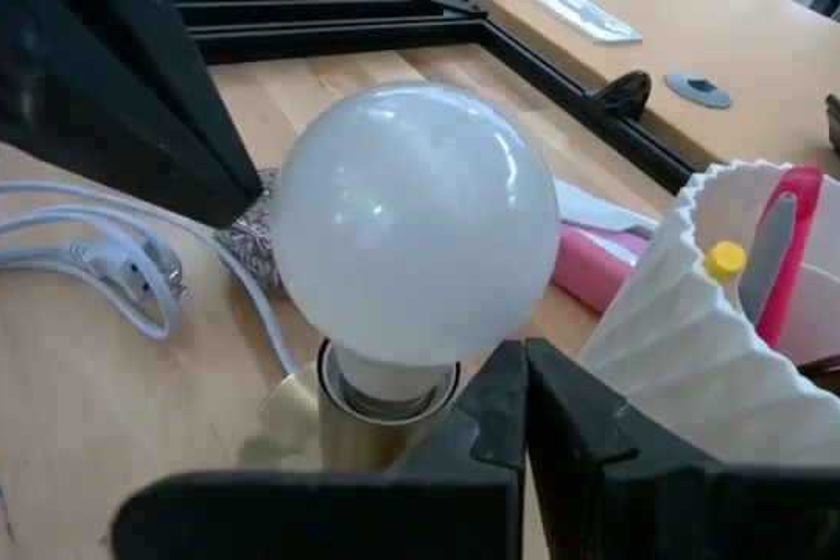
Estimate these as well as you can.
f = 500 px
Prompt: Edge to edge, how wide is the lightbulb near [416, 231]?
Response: 5.3 cm

